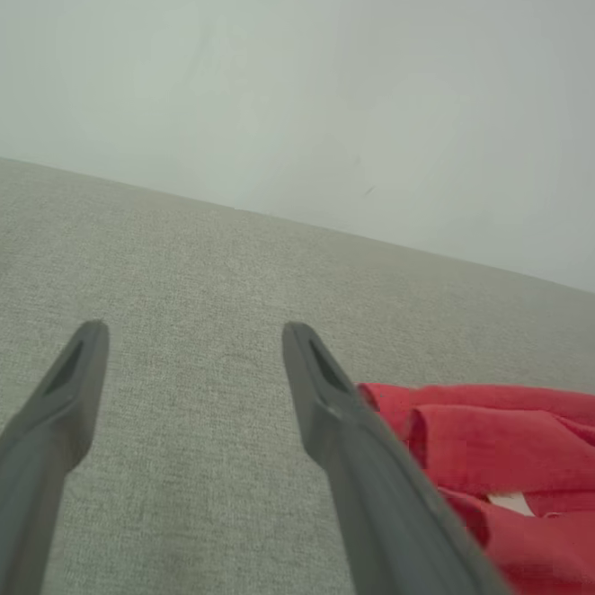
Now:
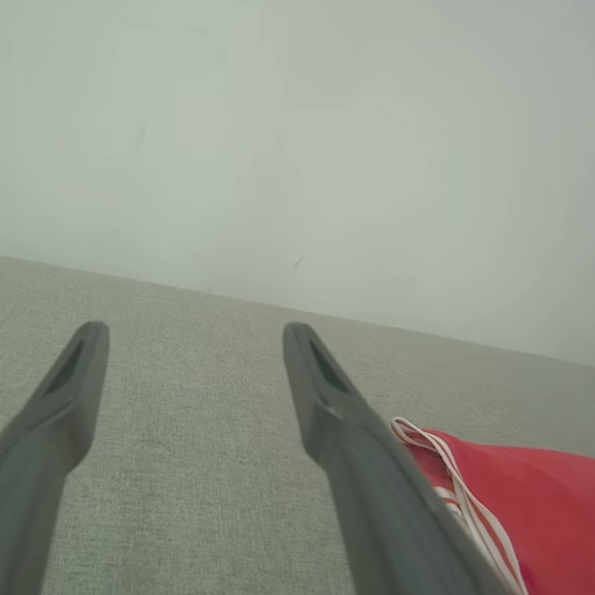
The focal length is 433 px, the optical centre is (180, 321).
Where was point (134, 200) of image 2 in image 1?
[197, 115]
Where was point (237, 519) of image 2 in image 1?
hidden
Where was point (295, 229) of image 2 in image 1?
[372, 152]
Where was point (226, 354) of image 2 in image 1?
[309, 274]
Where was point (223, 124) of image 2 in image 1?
[302, 25]
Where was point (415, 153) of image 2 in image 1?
[521, 65]
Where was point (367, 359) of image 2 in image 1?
[458, 290]
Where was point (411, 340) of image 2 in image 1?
[503, 275]
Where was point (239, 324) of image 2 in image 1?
[318, 246]
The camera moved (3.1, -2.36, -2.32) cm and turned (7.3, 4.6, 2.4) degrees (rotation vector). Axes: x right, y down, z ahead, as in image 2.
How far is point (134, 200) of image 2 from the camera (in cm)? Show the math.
In image 1: (197, 115)
Lens distortion: small
Without the rotation = (197, 115) rotated by (-7.3, -4.6, -2.4) degrees = (155, 179)
Shift in x = 155 - 134 = 21 px
Pixels from centre = 155 - 180 = -25 px
Depth = (focal length × move right - pixels from centre × move ahead) / shift = (433 × 3.1 - (-25) × (-2.32)) / 21 = (1342.3 - 58) / 21 = 1284.3 / 21 = 61.2 cm
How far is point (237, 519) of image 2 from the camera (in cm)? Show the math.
In image 1: hidden, so can't triangulate
Estimated depth ≈ 22.6 cm
